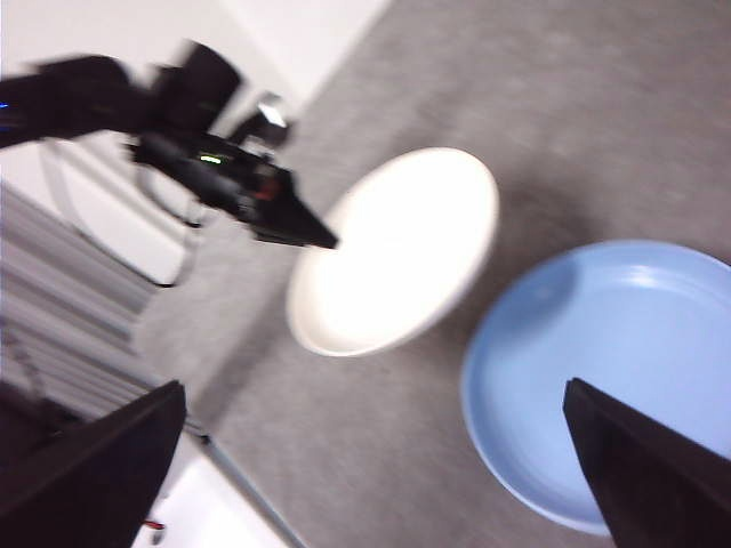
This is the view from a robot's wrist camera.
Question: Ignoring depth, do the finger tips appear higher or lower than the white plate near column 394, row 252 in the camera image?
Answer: The finger tips are lower in the camera image.

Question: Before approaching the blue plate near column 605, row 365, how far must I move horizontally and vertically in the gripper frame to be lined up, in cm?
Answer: To line the gripper up with the blue plate near column 605, row 365 in its own frame, it should move 15.6 cm to the right and 11.3 cm down.

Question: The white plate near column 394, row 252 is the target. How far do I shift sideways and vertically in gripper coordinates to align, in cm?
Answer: Move the gripper 1.7 cm to the right and 7.1 cm down.

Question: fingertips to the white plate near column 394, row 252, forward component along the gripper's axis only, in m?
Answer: Around 0.310 m forward.

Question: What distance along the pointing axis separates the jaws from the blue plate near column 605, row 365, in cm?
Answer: Something like 19.9 cm.

